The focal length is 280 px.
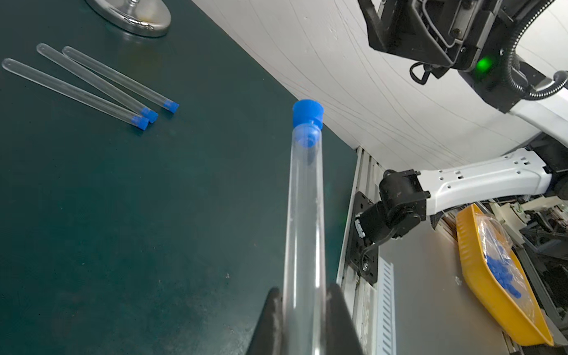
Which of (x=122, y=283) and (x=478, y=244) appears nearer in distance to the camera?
(x=122, y=283)

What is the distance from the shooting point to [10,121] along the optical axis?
31.0 cm

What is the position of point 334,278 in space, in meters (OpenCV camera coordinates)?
(0.083, 0.151, 0.466)

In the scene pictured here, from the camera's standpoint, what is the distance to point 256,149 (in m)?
0.530

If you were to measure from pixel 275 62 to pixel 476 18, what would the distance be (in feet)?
1.971

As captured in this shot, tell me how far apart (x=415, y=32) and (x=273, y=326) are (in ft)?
0.769

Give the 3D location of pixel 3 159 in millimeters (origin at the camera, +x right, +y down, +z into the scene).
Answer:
(-275, -18, 288)

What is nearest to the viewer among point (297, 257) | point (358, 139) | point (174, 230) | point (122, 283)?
point (297, 257)

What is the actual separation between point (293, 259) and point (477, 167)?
51.9 centimetres

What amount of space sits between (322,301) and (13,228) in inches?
12.14

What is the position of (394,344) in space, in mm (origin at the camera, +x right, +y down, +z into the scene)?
(178, 246, 461)

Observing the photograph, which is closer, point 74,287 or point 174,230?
point 74,287

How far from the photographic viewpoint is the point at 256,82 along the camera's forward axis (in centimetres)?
66.5

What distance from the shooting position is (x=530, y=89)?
0.312 metres

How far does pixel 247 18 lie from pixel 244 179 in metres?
0.476

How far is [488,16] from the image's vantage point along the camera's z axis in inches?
8.06

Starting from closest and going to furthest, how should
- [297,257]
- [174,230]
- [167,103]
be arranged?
[297,257] < [174,230] < [167,103]

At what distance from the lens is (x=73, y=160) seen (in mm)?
327

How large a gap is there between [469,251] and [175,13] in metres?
0.930

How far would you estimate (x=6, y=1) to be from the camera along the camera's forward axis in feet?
1.257

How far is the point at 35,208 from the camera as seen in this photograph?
284mm

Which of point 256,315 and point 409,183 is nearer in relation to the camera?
point 256,315

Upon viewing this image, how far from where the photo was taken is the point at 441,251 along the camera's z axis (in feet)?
2.462
